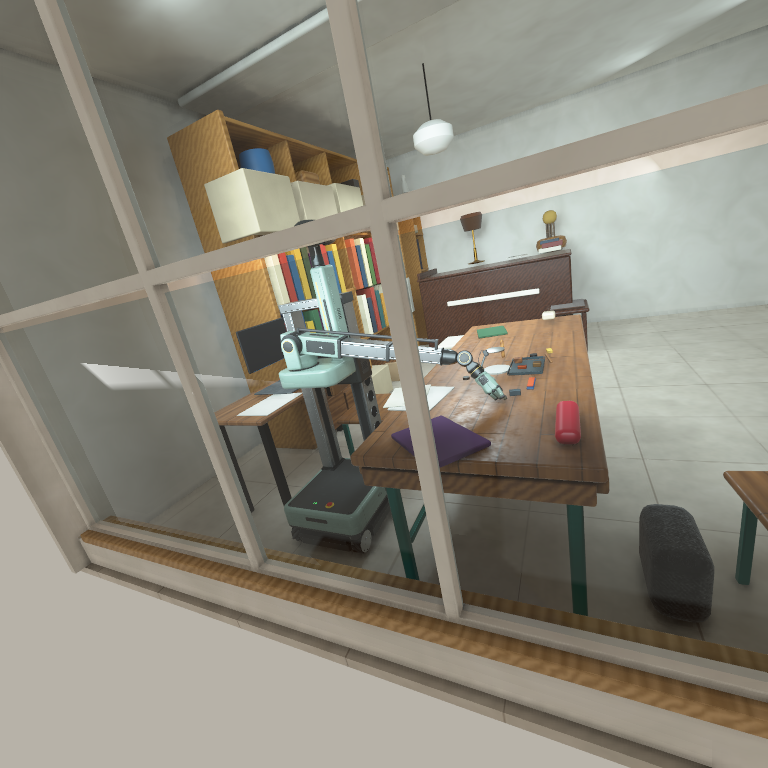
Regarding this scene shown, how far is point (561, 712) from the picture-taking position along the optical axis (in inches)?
44.68

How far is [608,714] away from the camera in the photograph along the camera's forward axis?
106.1 cm

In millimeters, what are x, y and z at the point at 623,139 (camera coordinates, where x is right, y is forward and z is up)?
(415, 643, 423)

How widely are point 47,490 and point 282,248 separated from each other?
2.31m

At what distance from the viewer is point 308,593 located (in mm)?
1488

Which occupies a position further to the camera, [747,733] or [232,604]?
[232,604]

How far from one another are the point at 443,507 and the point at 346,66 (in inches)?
44.52

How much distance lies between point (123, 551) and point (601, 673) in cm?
230.8

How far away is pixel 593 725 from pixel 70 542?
2.81 metres

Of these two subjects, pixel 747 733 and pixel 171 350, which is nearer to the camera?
pixel 747 733

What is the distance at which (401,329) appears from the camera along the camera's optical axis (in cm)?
94.4

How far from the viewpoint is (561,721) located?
113.4cm

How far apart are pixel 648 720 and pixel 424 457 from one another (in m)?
0.93

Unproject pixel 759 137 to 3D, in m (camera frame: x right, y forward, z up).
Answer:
(4.260, 4.212, 2.797)

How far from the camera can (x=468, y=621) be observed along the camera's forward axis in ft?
3.99

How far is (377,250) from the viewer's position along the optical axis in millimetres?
896

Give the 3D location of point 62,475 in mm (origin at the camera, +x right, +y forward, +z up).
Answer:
(-1880, 2170, -535)

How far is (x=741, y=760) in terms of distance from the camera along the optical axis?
3.071 ft

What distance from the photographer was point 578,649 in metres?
1.07

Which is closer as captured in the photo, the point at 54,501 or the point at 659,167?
the point at 54,501

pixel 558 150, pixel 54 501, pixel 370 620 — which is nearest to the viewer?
pixel 558 150

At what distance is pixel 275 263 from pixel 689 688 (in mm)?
3045

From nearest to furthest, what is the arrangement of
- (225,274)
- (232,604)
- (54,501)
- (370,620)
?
(370,620) < (232,604) < (54,501) < (225,274)
